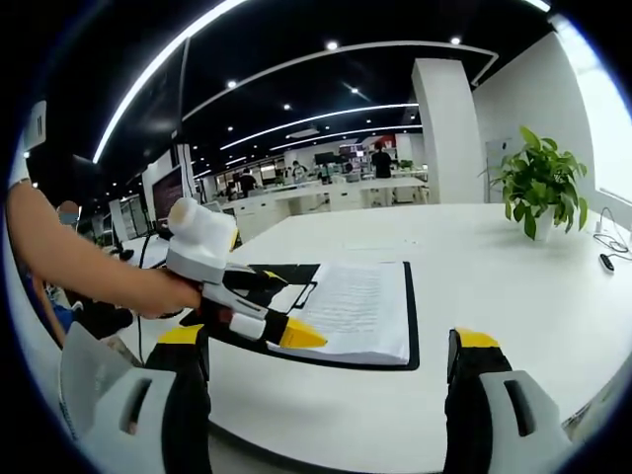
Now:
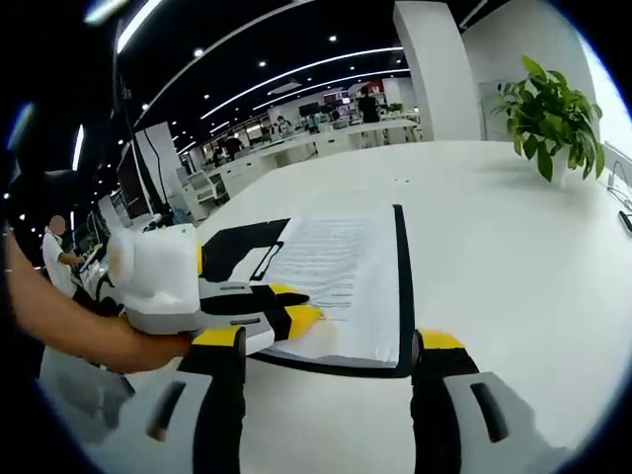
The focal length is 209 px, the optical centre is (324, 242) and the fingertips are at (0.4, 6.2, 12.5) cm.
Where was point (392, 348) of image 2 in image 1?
[404, 352]
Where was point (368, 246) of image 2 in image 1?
[384, 290]
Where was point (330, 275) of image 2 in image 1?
[357, 308]
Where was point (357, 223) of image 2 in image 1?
[375, 273]
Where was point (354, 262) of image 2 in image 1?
[374, 300]
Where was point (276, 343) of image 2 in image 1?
[314, 347]
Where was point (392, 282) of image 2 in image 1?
[403, 315]
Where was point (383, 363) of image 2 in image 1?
[398, 360]
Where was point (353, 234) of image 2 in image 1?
[372, 281]
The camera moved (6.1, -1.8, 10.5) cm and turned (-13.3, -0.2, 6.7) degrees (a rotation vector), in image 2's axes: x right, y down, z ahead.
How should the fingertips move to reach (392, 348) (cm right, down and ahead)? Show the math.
Same point in image 1: (404, 352)
Lens distortion: too large to triangulate
Estimated depth ≈ 15.7 cm
Right of the camera ≈ 5.9 cm
Down from the camera ≈ 9.1 cm
From the fingertips = (right, down, depth) - fingertips = (5.9, 9.1, 15.7) - (0.4, 6.2, 12.5) = (5.5, 2.9, 3.2) cm
Between the fingers? no
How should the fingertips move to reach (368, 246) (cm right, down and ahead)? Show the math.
Same point in image 1: (384, 290)
Lens distortion: too large to triangulate
Estimated depth ≈ 28.8 cm
Right of the camera = (x - centre x) * depth / focal length = (368 - 324) * 28.8 / 209 = 6.1 cm
Down from the camera = (y - centre y) * depth / focal length = (246 - 242) * 28.8 / 209 = 0.6 cm
From the fingertips = (right, down, depth) - fingertips = (6.1, 0.6, 28.8) - (0.4, 6.2, 12.5) = (5.7, -5.6, 16.3) cm
Between the fingers? no
